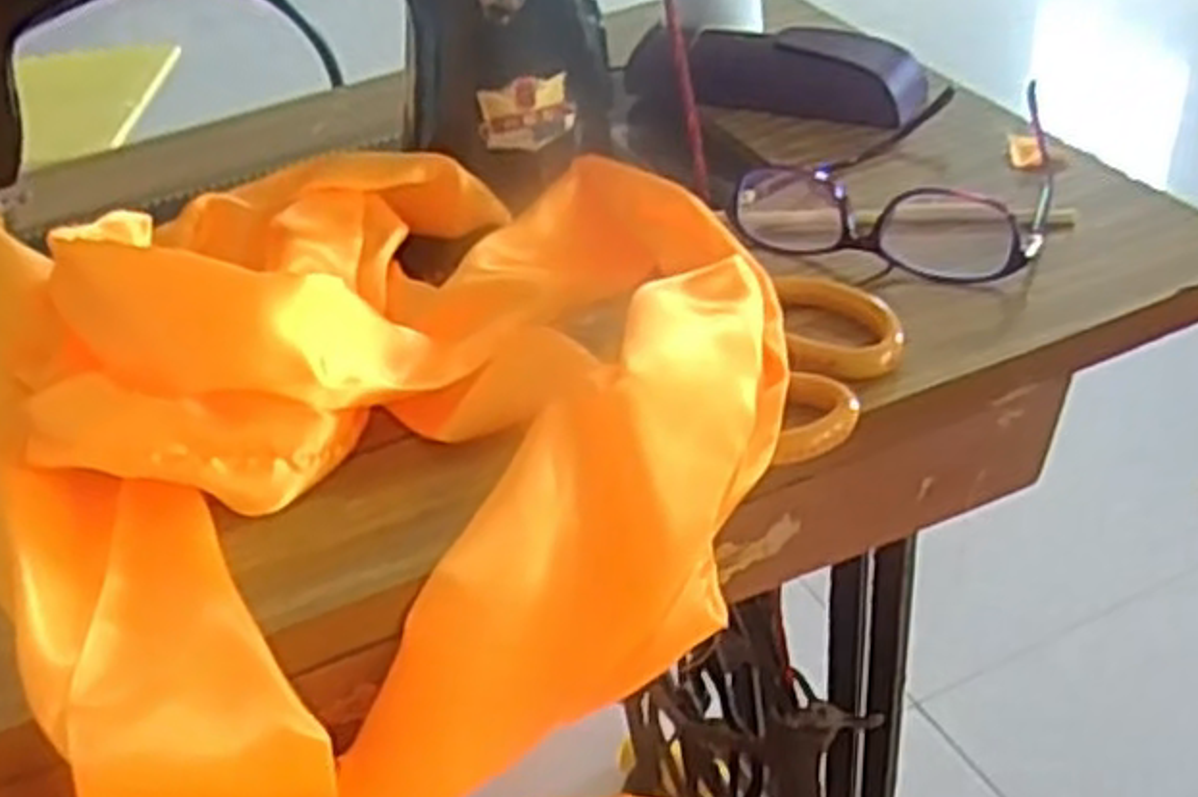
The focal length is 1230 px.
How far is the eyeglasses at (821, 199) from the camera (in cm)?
54.3
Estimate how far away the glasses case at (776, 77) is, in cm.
63.1
